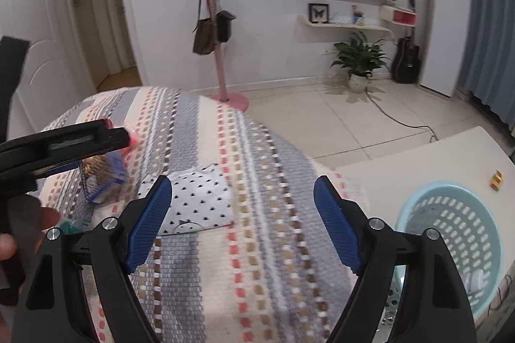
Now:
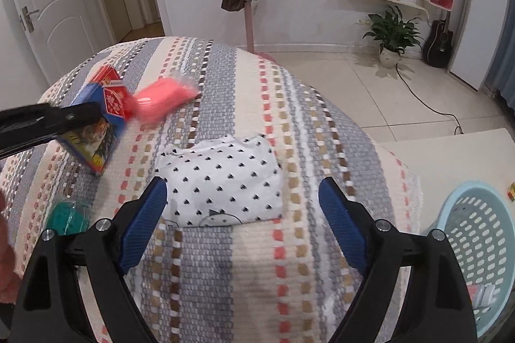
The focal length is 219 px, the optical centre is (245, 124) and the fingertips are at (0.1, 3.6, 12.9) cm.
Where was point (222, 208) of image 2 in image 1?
[188, 218]
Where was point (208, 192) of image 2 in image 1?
[177, 207]
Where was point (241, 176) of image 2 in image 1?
[200, 194]
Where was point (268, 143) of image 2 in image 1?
[221, 169]
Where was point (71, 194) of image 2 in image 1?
[70, 218]
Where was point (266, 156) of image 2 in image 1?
[218, 178]
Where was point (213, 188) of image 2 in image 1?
[180, 204]
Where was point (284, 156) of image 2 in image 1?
[235, 179]
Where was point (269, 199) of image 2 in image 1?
[222, 210]
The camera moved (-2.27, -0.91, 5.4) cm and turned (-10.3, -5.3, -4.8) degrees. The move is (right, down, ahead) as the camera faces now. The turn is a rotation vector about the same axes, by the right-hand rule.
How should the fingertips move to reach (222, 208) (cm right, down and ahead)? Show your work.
Match in image 1: (188, 218)
Lens distortion: too large to triangulate
Estimated depth ≈ 13.6 cm
Right of the camera ≈ -1.5 cm
Down from the camera ≈ 5.5 cm
From the fingertips = (right, down, depth) − fingertips = (-1.5, 5.5, 13.6) − (0.1, 3.6, 12.9) = (-1.6, 1.9, 0.7) cm
Between the fingers? no
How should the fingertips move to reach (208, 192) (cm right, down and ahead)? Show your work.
Match in image 1: (177, 207)
Lens distortion: too large to triangulate
Estimated depth ≈ 13.8 cm
Right of the camera ≈ -2.4 cm
Down from the camera ≈ 4.5 cm
From the fingertips = (right, down, depth) − fingertips = (-2.4, 4.5, 13.8) − (0.1, 3.6, 12.9) = (-2.5, 0.9, 0.9) cm
Between the fingers? maybe
